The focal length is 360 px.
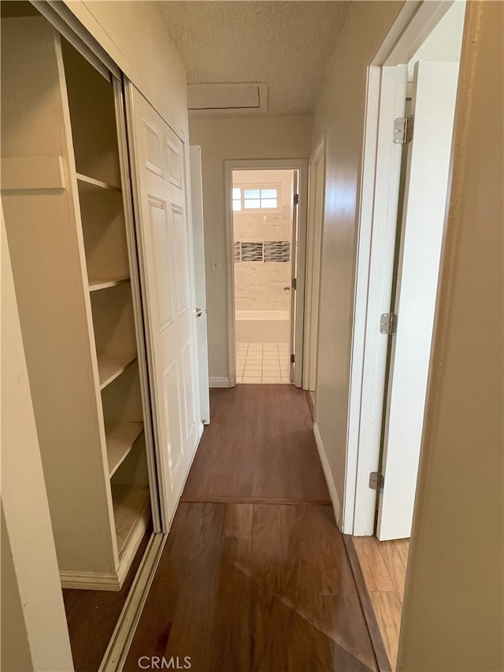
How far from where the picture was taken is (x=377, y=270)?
58.3 inches

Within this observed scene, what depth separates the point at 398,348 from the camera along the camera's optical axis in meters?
1.51

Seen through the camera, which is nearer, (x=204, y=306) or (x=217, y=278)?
(x=204, y=306)

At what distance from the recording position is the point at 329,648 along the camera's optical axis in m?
1.31

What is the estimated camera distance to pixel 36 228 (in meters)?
1.17

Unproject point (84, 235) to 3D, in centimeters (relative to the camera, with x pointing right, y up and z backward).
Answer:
(-78, 47, -168)

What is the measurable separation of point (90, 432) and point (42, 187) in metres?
0.86

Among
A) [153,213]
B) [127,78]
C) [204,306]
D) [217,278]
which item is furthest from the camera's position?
[217,278]

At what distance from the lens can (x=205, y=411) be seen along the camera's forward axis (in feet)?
9.37

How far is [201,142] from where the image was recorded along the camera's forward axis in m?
3.19

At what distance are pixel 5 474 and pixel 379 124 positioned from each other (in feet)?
5.12

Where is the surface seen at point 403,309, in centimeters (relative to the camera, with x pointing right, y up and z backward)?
(62, 11, -147)

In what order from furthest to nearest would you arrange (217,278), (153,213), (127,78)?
(217,278)
(153,213)
(127,78)

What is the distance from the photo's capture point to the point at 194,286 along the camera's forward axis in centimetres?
256

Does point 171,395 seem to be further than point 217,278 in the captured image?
No

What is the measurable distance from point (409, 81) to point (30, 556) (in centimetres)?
185

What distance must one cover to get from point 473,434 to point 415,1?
1.13 metres

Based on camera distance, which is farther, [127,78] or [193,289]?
[193,289]

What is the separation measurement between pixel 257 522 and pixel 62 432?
1110mm

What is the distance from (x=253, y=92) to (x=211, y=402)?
8.18 feet

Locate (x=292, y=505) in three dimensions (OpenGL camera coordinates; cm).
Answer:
(23, -95, -202)

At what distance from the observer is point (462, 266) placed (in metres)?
0.71

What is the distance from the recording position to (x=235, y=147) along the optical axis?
318 cm
